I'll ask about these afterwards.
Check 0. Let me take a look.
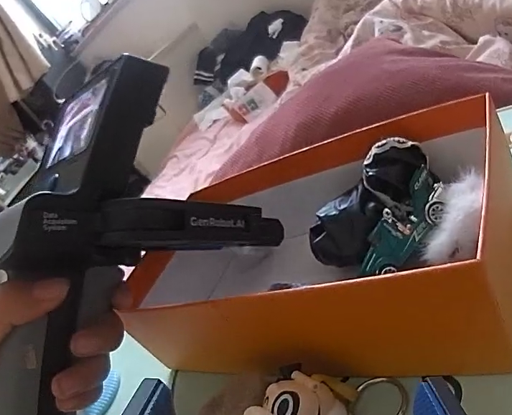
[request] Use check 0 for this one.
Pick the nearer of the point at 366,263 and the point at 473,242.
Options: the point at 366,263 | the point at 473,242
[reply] the point at 473,242
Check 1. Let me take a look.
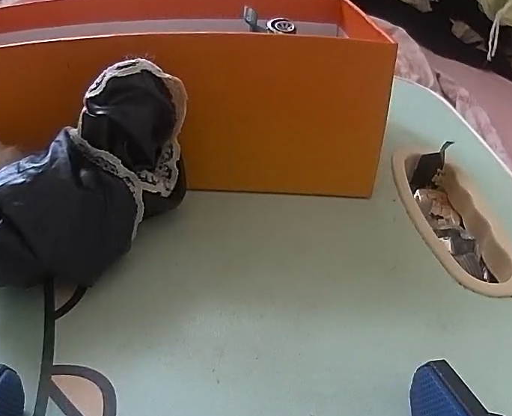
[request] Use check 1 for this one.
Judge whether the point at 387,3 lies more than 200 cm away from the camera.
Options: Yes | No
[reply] No
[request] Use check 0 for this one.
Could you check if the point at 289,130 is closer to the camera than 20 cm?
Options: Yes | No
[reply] No
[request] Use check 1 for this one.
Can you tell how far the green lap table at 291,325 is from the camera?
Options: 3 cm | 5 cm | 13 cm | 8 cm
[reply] 13 cm
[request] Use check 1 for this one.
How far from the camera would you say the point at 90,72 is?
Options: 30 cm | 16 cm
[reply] 16 cm
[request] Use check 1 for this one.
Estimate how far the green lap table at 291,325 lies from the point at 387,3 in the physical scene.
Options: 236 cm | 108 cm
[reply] 108 cm
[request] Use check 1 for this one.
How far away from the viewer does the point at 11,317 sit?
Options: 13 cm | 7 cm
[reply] 13 cm
